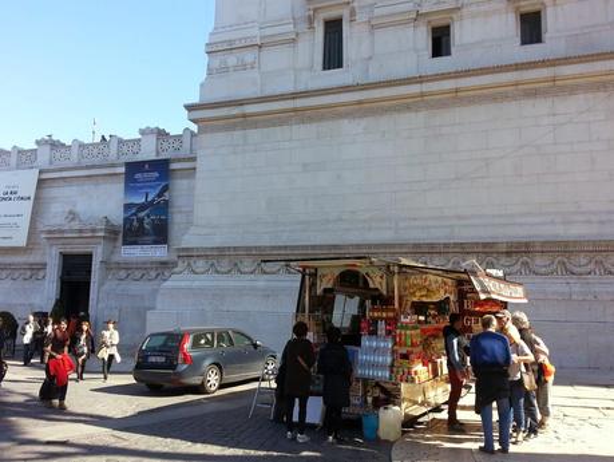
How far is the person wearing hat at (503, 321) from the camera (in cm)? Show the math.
Opposite edges: (499, 310), (505, 333)
Real size ≈ 36.9 cm
Size in the image = √((505 − 499)² + (333 − 310)²) = 24 px
Focal length ≈ 580 px
Depth = focal length × real size ÷ size in the image = 580 × 36.9 ÷ 24 = 891.8 cm
